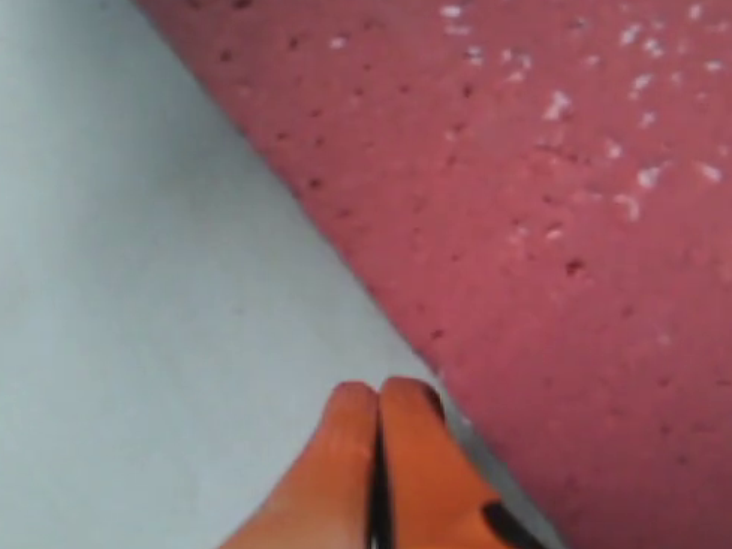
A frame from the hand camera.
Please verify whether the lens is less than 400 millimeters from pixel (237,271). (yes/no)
Yes
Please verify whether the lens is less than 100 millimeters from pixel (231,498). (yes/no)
No
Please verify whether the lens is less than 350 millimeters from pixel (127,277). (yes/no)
Yes
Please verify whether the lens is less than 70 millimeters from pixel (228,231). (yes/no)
No
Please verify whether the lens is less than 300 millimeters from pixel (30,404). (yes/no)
Yes
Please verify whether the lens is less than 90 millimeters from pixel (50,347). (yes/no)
No
